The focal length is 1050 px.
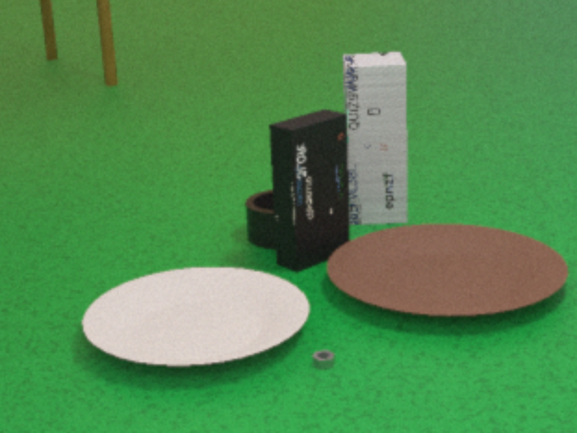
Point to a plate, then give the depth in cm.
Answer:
(448, 270), 121.2 cm

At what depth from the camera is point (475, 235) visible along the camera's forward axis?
4.188ft

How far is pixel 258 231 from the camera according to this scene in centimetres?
130.6

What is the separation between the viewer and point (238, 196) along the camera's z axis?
59.17 inches

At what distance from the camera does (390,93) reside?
1.312 m

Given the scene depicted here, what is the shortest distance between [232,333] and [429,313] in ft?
0.655

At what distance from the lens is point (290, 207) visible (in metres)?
1.209

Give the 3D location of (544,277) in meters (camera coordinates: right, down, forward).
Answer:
(0.274, 0.066, 1.157)

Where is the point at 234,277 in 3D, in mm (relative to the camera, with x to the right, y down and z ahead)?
(-60, 69, 1179)

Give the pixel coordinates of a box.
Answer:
(375, 136)

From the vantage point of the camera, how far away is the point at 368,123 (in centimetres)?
132.5

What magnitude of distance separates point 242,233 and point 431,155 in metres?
0.414

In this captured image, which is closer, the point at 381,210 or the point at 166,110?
the point at 381,210

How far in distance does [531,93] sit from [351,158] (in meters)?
0.745

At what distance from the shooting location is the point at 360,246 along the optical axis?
1255 mm

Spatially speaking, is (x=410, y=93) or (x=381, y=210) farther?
(x=410, y=93)

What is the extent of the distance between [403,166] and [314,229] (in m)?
0.177

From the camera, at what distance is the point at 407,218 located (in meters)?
1.369
